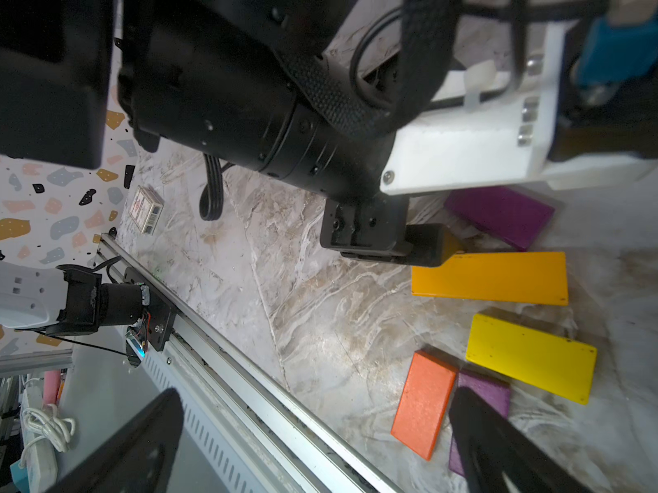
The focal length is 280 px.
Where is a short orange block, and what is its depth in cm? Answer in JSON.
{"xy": [432, 375], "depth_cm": 19.6}
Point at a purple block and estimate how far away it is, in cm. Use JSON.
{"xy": [511, 216], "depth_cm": 18.3}
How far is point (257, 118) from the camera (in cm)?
10.3
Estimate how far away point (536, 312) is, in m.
0.180
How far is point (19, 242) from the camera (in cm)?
57.0
